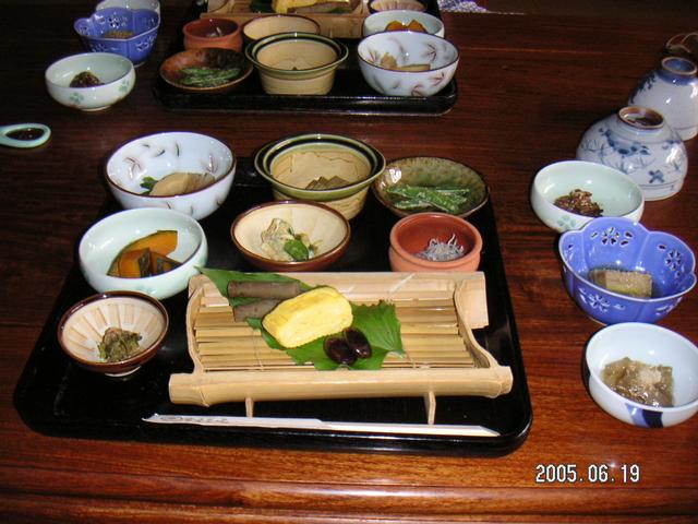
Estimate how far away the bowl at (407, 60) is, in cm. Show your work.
Edges: (357, 61), (459, 61)
Physical size ≈ 12.1 cm
Apparent size = 459 - 357 = 102 px
Focal length ≈ 770 px
Distance = focal length · physical size / apparent size = 770 · 12.1 / 102 = 91.3 cm
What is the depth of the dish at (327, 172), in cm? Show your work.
Edges: (255, 154), (371, 187)
Physical size ≈ 11.3 cm
Apparent size = √((371 - 255)² + (187 - 154)²) = 121 px
Distance = focal length · physical size / apparent size = 770 · 11.3 / 121 = 71.9 cm
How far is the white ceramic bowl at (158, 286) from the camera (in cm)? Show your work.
Edges: (78, 253), (208, 253)
Physical size ≈ 10.7 cm
Apparent size = 208 - 78 = 130 px
Distance = focal length · physical size / apparent size = 770 · 10.7 / 130 = 63.4 cm
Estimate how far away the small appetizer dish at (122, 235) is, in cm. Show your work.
Edges: (77, 253), (208, 253)
Physical size ≈ 10.7 cm
Apparent size = 208 - 77 = 131 px
Distance = focal length · physical size / apparent size = 770 · 10.7 / 131 = 62.9 cm
